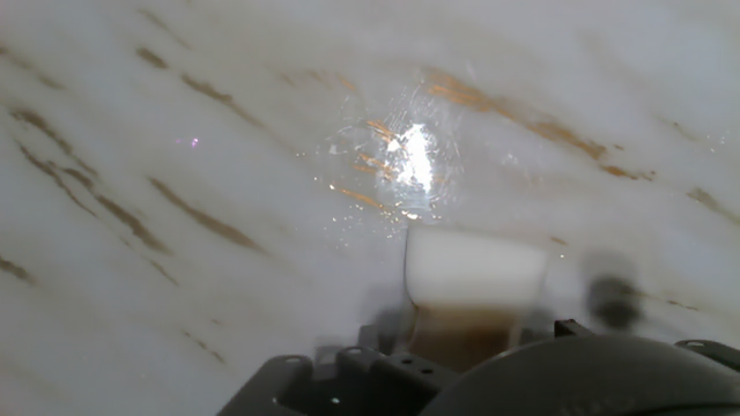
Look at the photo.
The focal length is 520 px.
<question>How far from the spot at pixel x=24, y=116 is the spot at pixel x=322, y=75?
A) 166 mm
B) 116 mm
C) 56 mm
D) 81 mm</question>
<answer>A</answer>
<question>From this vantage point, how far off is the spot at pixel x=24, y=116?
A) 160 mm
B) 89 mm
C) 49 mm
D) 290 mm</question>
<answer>D</answer>
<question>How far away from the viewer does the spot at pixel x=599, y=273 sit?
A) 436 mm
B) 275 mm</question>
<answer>B</answer>
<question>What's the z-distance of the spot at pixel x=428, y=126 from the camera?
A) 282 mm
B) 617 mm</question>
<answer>A</answer>
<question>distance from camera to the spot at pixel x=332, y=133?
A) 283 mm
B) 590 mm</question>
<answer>A</answer>
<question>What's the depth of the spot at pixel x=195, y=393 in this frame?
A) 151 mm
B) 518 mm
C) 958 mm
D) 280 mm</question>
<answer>D</answer>
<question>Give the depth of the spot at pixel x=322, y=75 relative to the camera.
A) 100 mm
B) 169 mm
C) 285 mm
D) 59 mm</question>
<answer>C</answer>
